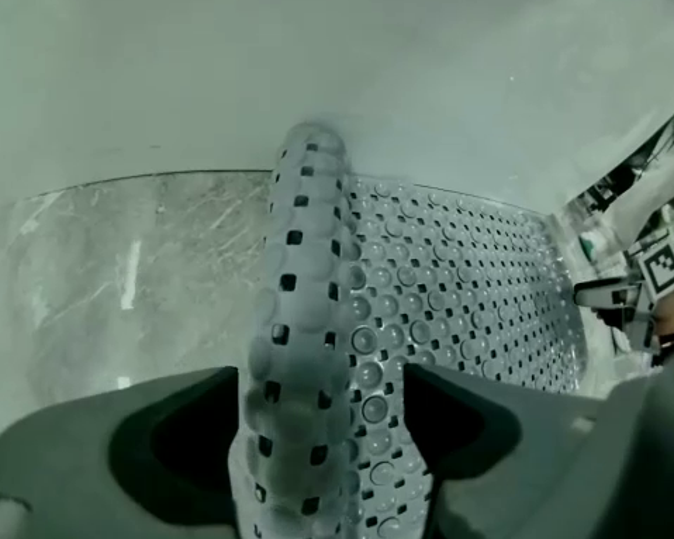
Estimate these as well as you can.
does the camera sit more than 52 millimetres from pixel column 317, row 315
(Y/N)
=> Y
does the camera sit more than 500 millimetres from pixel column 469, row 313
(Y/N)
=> N
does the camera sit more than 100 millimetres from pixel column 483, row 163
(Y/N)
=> Y
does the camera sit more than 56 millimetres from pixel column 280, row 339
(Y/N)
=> Y
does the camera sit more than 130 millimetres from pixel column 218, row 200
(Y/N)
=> Y
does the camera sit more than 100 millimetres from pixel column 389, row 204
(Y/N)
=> Y
